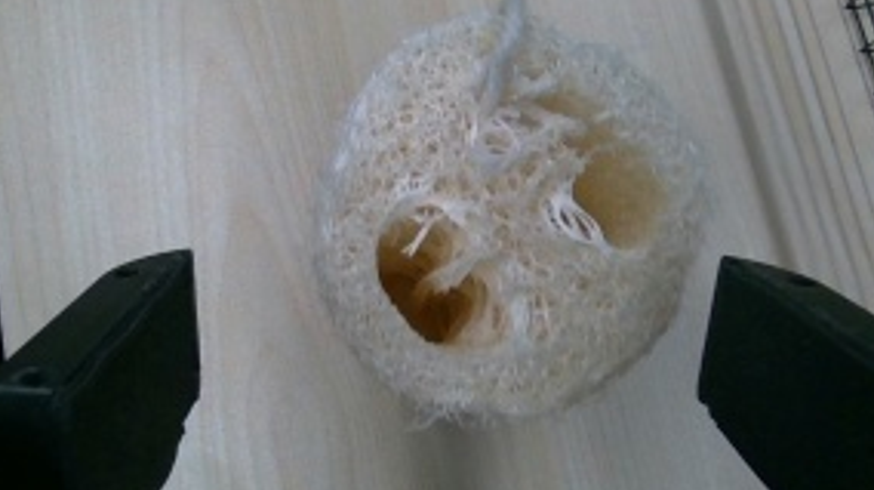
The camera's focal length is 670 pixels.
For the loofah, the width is 0.058 m.
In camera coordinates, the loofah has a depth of 0.099 m.
